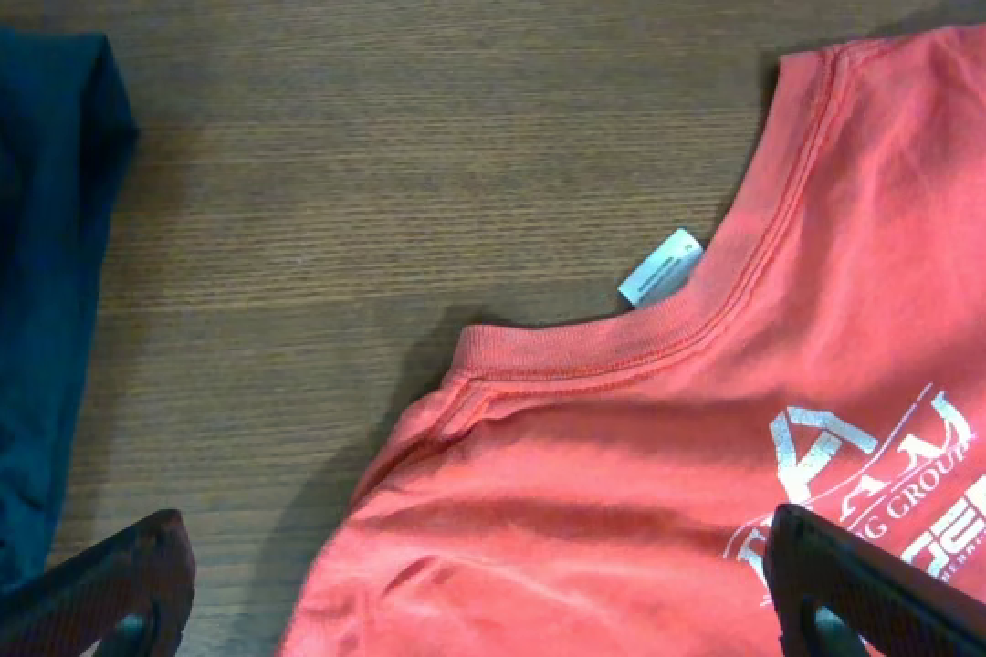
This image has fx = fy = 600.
### What's the spacing between the jaw tips and the navy garment at (17, 134)?
1: 34.4 cm
2: 71.6 cm
3: 16.6 cm
3

### Please say distance from gripper finger tip until the small white tag at (658, 276).
1: 4.5 cm
2: 14.7 cm
3: 26.6 cm
4: 8.1 cm
2

